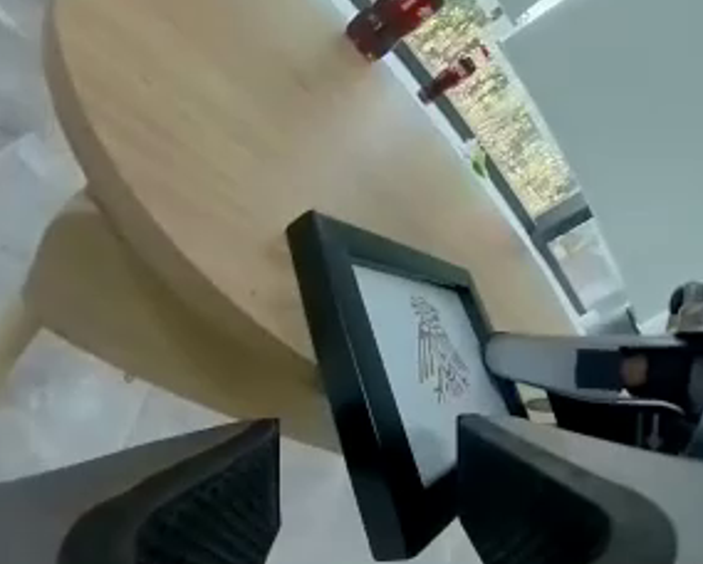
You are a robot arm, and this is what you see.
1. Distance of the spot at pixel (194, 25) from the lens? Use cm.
15.6 cm
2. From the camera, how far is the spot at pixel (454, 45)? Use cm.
117.7 cm
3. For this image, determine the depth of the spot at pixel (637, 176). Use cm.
128.4 cm
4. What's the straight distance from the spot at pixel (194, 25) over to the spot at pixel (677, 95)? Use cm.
167.6 cm
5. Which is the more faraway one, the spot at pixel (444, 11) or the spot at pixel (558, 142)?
the spot at pixel (558, 142)
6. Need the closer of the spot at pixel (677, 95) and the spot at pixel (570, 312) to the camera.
the spot at pixel (677, 95)
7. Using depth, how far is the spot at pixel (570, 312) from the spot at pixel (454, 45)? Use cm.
154.1 cm
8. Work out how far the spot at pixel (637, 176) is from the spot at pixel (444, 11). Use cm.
105.2 cm
